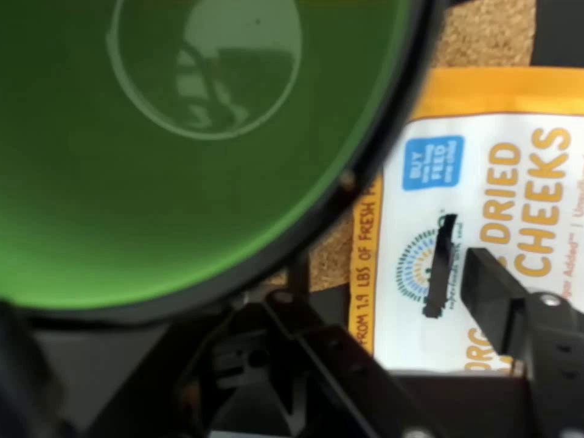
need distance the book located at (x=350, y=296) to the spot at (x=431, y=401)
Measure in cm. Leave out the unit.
Not in frame.
At what distance from the camera does the black strip located at (x=440, y=273) appear (cm)? Leave out the unit.
16.9
